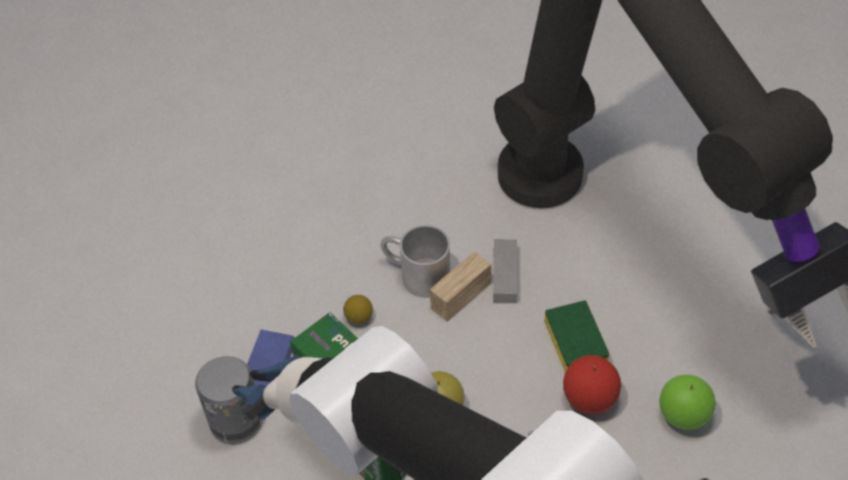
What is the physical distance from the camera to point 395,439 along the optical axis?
3.139 feet

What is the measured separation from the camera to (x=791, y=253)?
1385 mm

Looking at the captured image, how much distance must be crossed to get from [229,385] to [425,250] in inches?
15.04

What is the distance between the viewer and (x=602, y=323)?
1687mm

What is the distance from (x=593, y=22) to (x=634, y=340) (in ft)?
1.477

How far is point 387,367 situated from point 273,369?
0.240 metres

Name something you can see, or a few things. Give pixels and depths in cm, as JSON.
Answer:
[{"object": "block", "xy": [460, 286], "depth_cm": 167.5}]

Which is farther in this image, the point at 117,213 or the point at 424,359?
the point at 117,213

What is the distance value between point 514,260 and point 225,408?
481mm

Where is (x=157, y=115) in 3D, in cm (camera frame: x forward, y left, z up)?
(197.0, 44.4, 20.7)

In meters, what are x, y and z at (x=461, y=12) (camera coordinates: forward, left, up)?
(2.101, -0.067, 0.404)

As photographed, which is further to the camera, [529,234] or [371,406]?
[529,234]

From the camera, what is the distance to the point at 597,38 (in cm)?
204.8

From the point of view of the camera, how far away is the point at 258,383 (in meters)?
1.620

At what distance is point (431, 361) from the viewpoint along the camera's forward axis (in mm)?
1658

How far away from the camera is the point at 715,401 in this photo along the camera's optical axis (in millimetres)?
1558

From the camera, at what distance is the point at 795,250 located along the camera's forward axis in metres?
1.379

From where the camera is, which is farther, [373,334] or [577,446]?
[373,334]
